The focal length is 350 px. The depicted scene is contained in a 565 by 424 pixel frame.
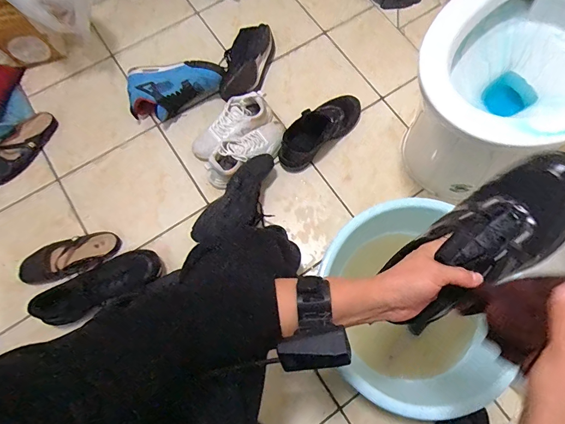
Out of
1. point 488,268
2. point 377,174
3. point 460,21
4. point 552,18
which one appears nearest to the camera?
point 488,268

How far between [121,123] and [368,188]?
792 mm

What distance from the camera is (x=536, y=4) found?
0.71 m

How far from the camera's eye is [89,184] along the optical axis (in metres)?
1.06

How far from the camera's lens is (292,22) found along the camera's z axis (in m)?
1.15

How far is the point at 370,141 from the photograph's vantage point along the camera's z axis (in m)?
1.00

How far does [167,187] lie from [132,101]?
27.8cm

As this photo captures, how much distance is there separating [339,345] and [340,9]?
3.802 ft

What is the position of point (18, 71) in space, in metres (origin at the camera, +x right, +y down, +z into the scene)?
(-0.803, -0.430, 1.157)

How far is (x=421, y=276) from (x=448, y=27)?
52.9cm

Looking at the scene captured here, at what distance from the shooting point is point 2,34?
1.11 meters

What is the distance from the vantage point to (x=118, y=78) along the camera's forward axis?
4.110ft

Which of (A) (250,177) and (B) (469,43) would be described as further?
(A) (250,177)

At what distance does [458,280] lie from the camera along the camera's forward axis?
13.68 inches

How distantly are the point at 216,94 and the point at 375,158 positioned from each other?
516 mm

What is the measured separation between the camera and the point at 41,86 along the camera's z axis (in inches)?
46.26

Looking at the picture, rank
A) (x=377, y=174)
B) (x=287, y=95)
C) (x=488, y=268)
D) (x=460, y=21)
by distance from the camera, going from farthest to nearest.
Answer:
1. (x=287, y=95)
2. (x=377, y=174)
3. (x=460, y=21)
4. (x=488, y=268)

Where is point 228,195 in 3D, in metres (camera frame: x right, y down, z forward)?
(-0.134, -0.042, 0.911)

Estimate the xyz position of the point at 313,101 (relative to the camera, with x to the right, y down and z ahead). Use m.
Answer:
(0.099, -0.340, 1.075)

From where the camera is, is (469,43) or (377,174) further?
(377,174)

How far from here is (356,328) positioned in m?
0.87

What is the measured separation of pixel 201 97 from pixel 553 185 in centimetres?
94.3

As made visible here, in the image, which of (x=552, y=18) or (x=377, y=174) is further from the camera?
(x=377, y=174)
